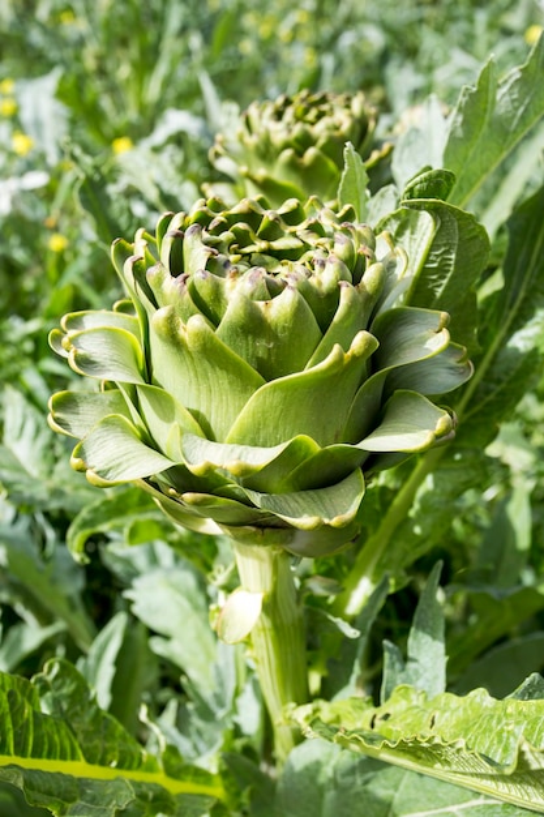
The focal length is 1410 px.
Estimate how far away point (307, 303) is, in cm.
37.4
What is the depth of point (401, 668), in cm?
47.1
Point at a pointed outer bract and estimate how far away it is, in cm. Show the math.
Position in the image: (307, 400)
Endpoints: (227, 441), (376, 345)
Size in the image = sqrt((376 - 227)^2 + (441 - 345)^2) = 177 px
Physical size ≈ 4.8 cm
Depth = focal length * physical size / size in the image = 1410 * 4.8 / 177 = 38.2 cm
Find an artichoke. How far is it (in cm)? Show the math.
Position in the image: (257, 371)
Endpoints: (54, 398), (465, 355)
Size in the image = sqrt((465 - 54)^2 + (398 - 355)^2) = 413 px
Physical size ≈ 11.3 cm
Depth = focal length * physical size / size in the image = 1410 * 11.3 / 413 = 38.6 cm
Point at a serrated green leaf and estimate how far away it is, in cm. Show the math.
Position in the image: (420, 647)
Endpoints: (385, 700), (441, 565)
Size in the image = sqrt((441 - 385)^2 + (700 - 565)^2) = 146 px
Physical size ≈ 4.8 cm
Depth = focal length * physical size / size in the image = 1410 * 4.8 / 146 = 46.4 cm
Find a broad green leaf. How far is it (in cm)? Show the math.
Position in the image: (441, 260)
Endpoints: (420, 199), (472, 346)
Size in the image = sqrt((472 - 420)^2 + (346 - 199)^2) = 156 px
Physical size ≈ 4.8 cm
Depth = focal length * physical size / size in the image = 1410 * 4.8 / 156 = 43.4 cm
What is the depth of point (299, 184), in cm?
51.9
